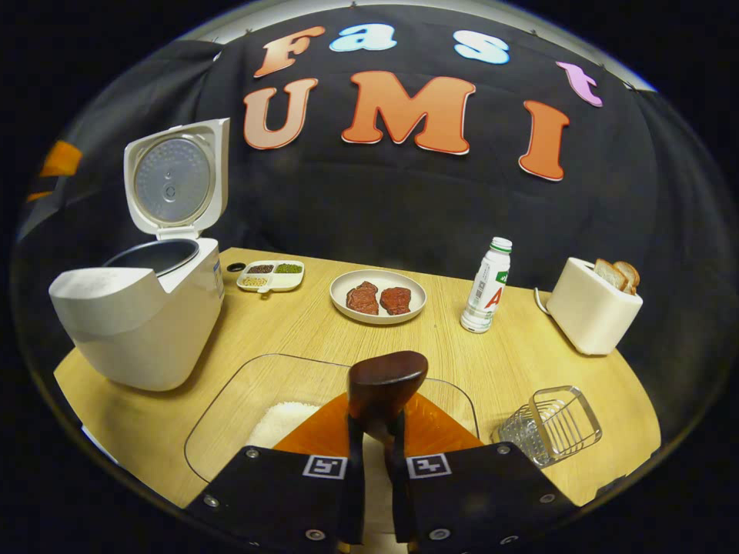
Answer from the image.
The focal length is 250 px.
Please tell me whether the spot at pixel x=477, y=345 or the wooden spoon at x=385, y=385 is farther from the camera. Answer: The spot at pixel x=477, y=345
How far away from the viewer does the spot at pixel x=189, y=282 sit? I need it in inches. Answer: 10.2 inches
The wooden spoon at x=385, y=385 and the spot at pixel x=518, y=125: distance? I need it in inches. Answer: 30.5 inches
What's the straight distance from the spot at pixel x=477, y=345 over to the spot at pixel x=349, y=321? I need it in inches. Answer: 9.2 inches
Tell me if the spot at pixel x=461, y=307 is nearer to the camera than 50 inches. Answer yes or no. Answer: Yes
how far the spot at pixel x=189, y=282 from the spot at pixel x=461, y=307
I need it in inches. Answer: 20.1 inches
